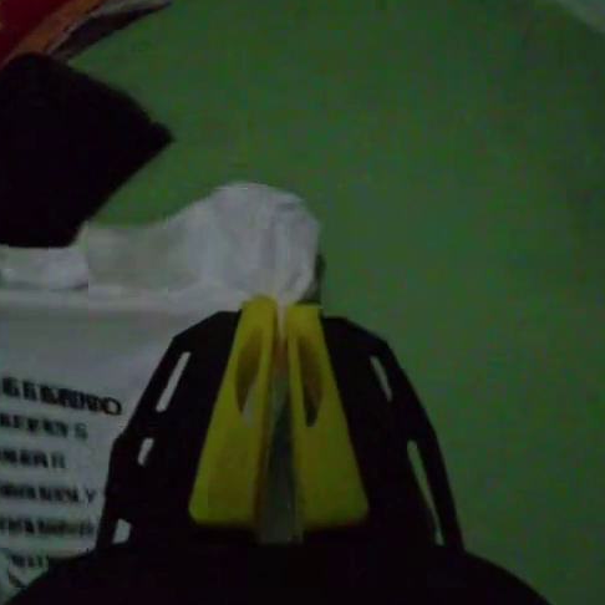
Question: The point at (187, 67) from the point at (110, 132), distance? Measure in cm.
Answer: 21.2

Question: Distance from the point at (269, 34) to the point at (581, 359)? Measure in cm.
Answer: 66.8

Question: What's the camera depth reading for the point at (187, 67)? Measure in cm.
Answer: 47.7

Question: The point at (269, 34) or the point at (581, 359), which one's closer?
Answer: point at (581, 359)

Question: I want to know how far the point at (487, 136) is from the camera. Measure in cm.
Answer: 42.3

Question: From the camera, how far is the point at (110, 132)? Measure in cm.
Answer: 36.1

